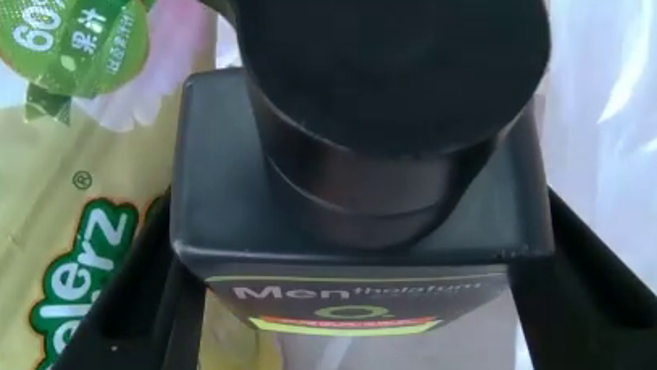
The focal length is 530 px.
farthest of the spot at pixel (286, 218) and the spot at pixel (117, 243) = spot at pixel (117, 243)
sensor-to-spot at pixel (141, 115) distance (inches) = 6
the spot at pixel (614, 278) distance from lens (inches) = 4
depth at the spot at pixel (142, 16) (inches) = 6
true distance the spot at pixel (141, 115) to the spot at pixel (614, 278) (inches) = 5
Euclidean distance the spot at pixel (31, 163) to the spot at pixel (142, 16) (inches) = 2
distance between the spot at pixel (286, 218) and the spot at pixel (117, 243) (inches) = 3
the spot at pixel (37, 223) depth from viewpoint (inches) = 5
